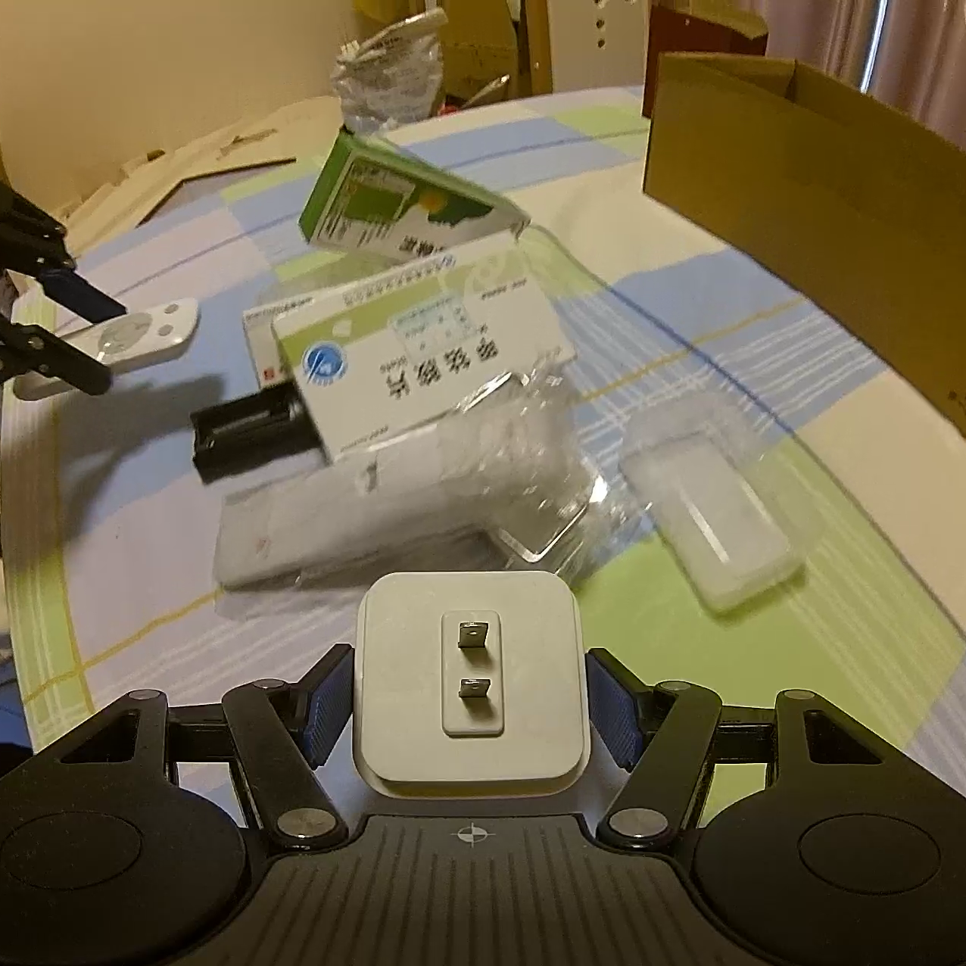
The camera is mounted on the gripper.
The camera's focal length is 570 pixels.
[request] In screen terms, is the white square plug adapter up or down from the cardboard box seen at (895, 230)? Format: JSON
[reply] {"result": "down"}
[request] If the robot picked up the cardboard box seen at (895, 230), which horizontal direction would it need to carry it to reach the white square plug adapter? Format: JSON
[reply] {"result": "left"}
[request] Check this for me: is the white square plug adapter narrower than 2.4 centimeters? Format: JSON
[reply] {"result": false}
